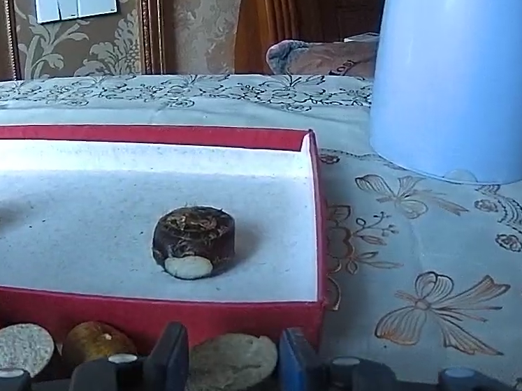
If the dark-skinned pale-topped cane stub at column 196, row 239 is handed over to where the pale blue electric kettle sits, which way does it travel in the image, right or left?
right
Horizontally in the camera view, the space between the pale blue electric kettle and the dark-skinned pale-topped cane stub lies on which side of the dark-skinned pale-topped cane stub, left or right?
right
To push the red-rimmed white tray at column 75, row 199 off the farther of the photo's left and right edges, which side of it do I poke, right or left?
left
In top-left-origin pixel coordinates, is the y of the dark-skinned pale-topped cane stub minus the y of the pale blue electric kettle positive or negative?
positive
